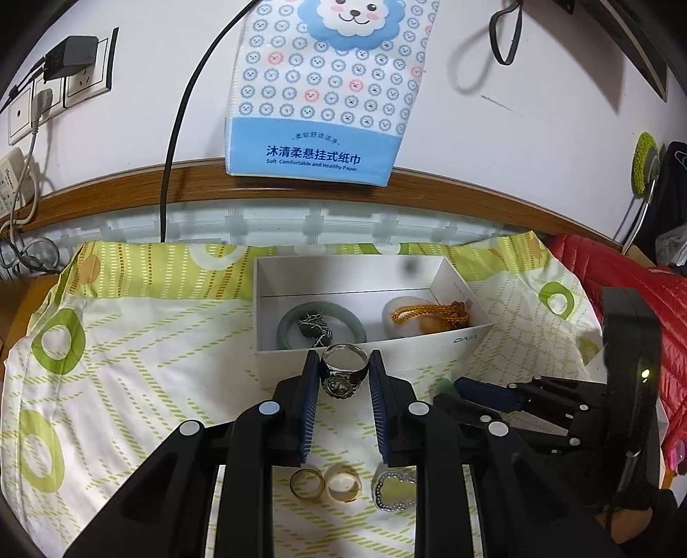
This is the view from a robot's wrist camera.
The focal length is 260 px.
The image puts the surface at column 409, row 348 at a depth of 17.6 cm.
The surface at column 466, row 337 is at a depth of 19.0 cm.
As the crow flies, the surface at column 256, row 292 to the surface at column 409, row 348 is 11.5 cm.
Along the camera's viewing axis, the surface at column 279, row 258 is 21.0 cm out.
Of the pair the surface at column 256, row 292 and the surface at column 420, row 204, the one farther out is the surface at column 420, row 204.
